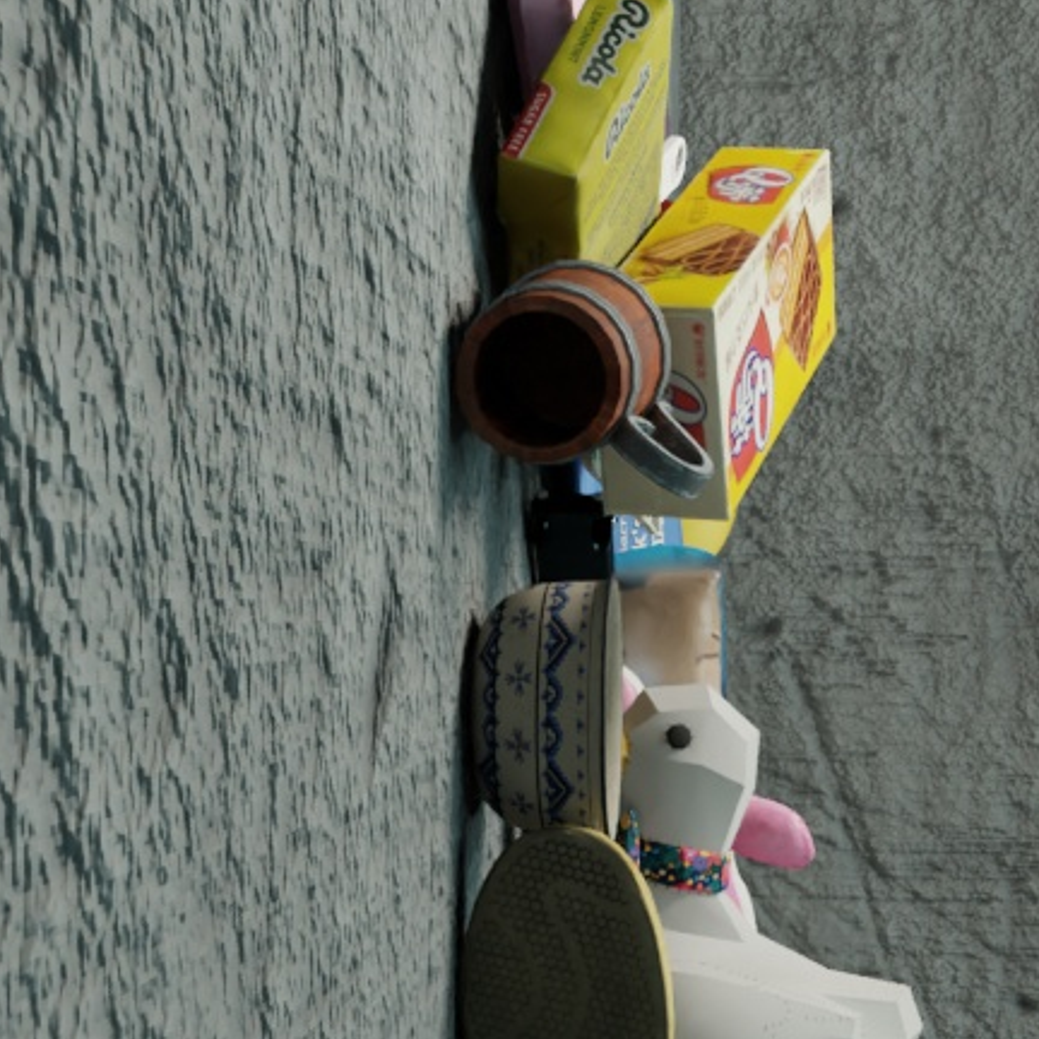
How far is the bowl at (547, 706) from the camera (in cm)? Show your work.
Edges: (551, 582), (546, 829)
Real size ≈ 10.5 cm
Size in the image = √((551 - 546)² + (829 - 582)²) = 247 px
Focal length ≈ 2210 px
Distance from the camera = focal length · real size / size in the image = 2210 · 10.5 / 247 = 93.9 cm
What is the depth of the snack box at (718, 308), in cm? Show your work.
Edges: (746, 146), (702, 521)
Real size ≈ 18.6 cm
Size in the image = √((746 - 702)² + (521 - 146)²) = 378 px
Distance from the camera = focal length · real size / size in the image = 2210 · 18.6 / 378 = 108.7 cm
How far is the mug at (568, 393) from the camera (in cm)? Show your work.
Edges: (466, 326), (714, 474)
Real size ≈ 11.9 cm
Size in the image = √((714 - 466)² + (474 - 326)²) = 289 px
Distance from the camera = focal length · real size / size in the image = 2210 · 11.9 / 289 = 91.0 cm
